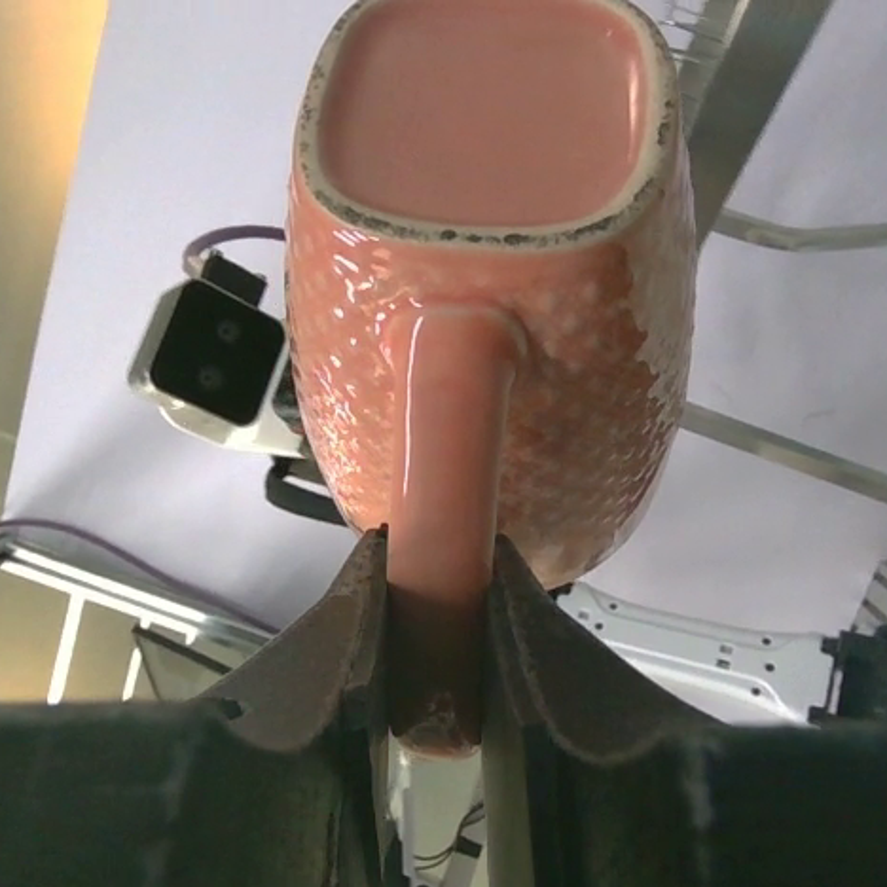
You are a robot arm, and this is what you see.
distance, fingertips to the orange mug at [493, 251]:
65 millimetres
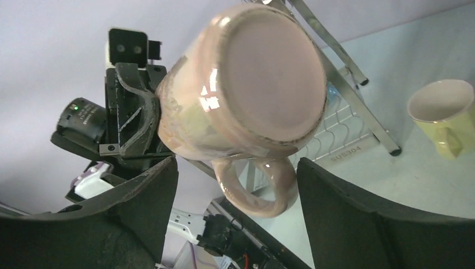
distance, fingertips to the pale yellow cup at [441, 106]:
413 millimetres
